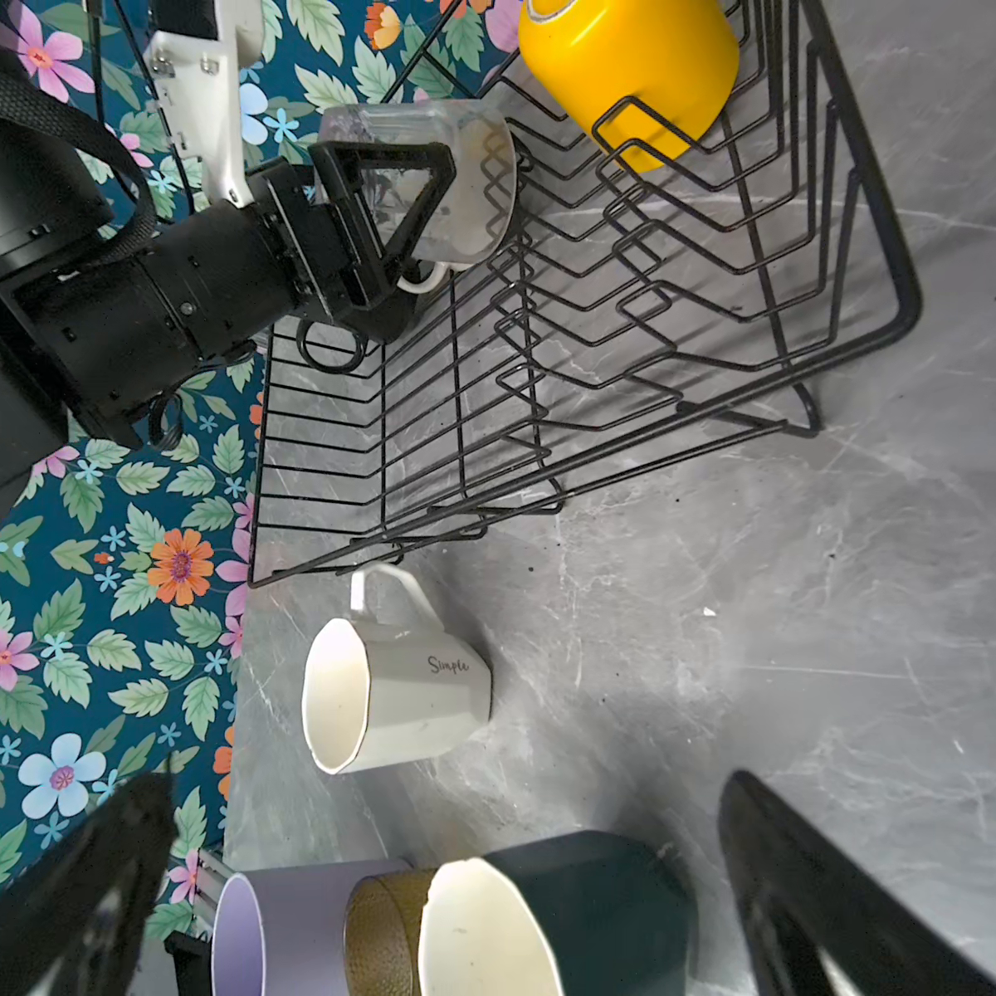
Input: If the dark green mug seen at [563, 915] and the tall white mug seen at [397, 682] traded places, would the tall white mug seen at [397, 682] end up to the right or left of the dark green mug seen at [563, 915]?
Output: Right
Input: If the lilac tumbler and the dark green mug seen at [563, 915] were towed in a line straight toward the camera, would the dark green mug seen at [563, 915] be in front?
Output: Yes
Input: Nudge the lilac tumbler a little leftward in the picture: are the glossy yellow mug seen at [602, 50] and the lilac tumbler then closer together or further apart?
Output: Further apart
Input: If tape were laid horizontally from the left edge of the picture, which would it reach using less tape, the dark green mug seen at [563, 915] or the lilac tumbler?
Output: The lilac tumbler
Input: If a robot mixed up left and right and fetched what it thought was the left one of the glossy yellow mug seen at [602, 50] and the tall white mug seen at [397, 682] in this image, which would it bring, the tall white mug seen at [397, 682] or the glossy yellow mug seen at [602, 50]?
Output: The glossy yellow mug
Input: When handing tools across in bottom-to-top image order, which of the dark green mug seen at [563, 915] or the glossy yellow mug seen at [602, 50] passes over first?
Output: The dark green mug
